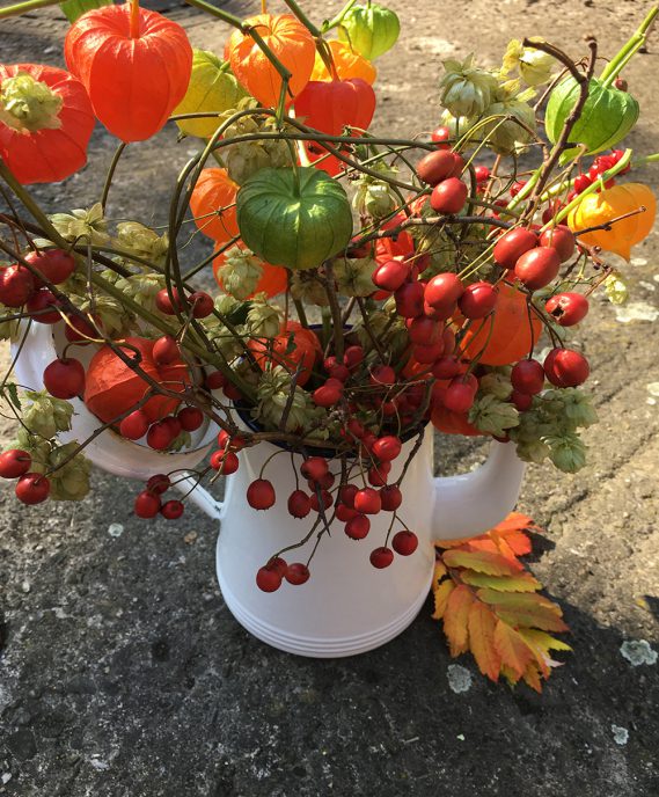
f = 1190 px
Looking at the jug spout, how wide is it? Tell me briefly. Around 1.3 in across.
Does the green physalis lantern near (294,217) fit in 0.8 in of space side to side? no
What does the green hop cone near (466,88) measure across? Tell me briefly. About 1.0 in.
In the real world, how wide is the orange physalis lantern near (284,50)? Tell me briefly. Somewhere near 1.5 in.
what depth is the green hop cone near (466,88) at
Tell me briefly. That's 19.8 in.
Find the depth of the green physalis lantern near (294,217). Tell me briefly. Depth: 18.3 in.
